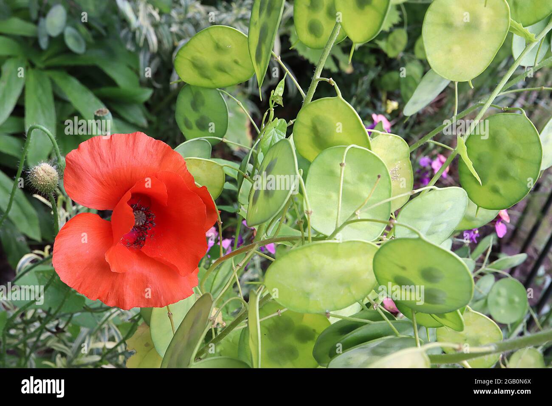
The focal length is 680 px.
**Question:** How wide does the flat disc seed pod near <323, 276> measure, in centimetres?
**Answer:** 2.7 centimetres

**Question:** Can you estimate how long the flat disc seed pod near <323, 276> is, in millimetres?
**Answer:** 42 millimetres

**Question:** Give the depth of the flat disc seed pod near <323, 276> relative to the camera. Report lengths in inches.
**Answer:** 10.5 inches

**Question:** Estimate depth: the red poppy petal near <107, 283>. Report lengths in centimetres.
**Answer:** 30.3 centimetres

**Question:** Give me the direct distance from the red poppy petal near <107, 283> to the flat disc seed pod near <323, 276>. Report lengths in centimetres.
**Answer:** 10.1 centimetres

